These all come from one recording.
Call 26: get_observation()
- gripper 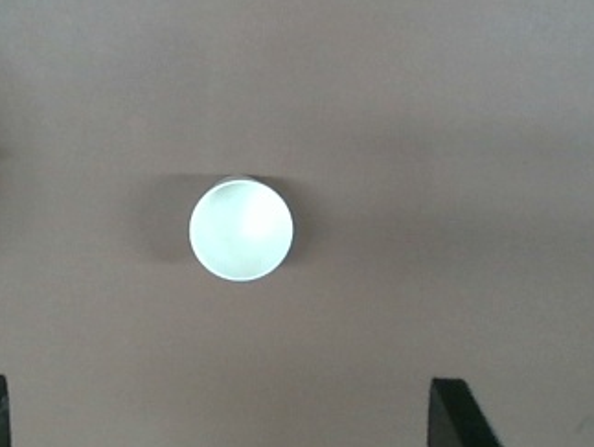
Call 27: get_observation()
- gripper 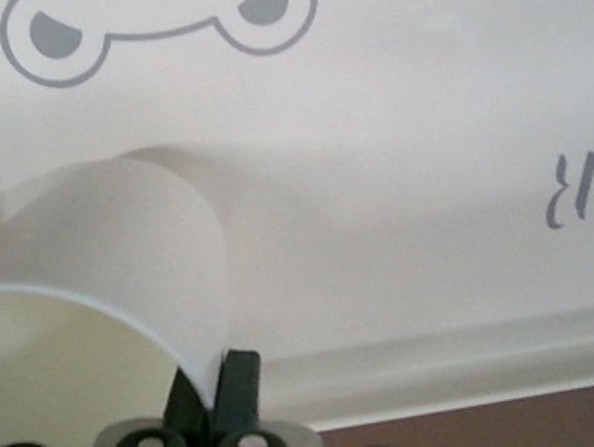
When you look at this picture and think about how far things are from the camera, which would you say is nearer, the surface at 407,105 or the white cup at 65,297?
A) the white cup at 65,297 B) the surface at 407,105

A) the white cup at 65,297

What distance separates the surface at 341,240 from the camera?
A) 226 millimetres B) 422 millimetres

A) 226 millimetres

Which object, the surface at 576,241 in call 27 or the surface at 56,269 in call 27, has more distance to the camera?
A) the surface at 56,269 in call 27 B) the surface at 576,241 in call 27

B) the surface at 576,241 in call 27

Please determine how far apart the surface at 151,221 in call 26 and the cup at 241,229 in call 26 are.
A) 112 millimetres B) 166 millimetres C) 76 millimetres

A) 112 millimetres

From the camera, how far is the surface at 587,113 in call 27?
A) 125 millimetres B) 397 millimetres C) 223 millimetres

C) 223 millimetres

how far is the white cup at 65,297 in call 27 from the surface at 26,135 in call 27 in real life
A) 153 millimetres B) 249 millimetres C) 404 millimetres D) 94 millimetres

D) 94 millimetres

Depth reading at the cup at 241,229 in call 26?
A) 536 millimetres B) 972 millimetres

A) 536 millimetres

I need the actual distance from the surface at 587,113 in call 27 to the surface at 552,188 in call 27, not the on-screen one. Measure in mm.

26 millimetres

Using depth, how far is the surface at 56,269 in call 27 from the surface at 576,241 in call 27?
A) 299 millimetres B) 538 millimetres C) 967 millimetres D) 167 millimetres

D) 167 millimetres

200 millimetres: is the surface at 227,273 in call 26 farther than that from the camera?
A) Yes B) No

A) Yes

